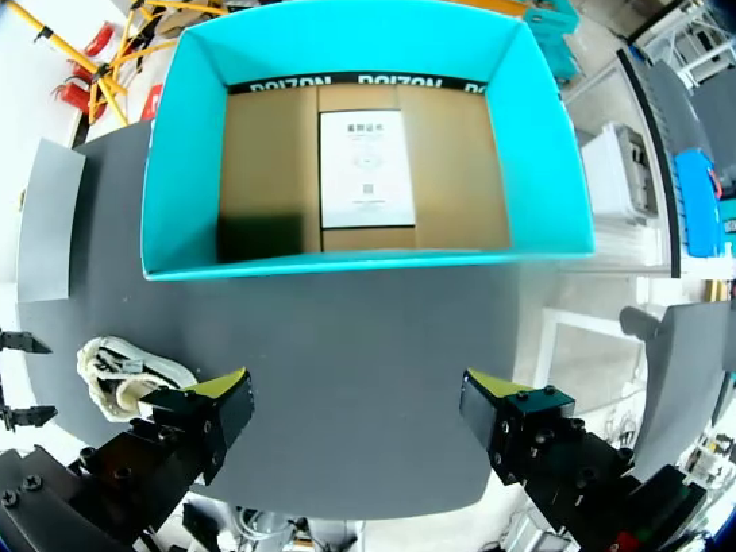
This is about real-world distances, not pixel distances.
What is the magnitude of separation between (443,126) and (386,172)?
111 millimetres

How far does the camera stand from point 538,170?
0.268 m

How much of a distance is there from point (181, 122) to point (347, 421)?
42.0cm

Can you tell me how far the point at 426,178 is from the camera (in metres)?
0.349

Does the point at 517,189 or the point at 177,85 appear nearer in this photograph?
the point at 177,85

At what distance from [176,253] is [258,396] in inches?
8.66

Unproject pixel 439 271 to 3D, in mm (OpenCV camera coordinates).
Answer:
(90, -5, 353)

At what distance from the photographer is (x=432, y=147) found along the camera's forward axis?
0.348m

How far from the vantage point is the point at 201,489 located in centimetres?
34.0

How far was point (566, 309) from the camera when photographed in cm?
48.8

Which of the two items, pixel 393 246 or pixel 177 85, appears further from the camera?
pixel 393 246

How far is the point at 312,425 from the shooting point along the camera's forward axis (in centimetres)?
34.8

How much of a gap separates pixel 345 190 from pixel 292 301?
0.502 ft

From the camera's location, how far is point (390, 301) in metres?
0.351

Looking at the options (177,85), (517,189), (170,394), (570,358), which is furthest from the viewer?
(570,358)

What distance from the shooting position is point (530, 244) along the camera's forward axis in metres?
0.310

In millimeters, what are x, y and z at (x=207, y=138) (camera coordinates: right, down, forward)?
(-200, -174, 287)

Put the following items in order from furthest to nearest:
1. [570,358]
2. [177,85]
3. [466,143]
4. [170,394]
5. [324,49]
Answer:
[570,358] > [466,143] > [324,49] > [177,85] > [170,394]

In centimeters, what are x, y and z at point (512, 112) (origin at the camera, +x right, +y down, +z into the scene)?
(18.7, -20.9, 28.8)

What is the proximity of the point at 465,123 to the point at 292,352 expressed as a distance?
39.3cm

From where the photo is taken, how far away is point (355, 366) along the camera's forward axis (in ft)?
1.149

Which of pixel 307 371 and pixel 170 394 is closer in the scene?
pixel 170 394

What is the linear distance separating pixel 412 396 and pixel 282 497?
0.282 meters
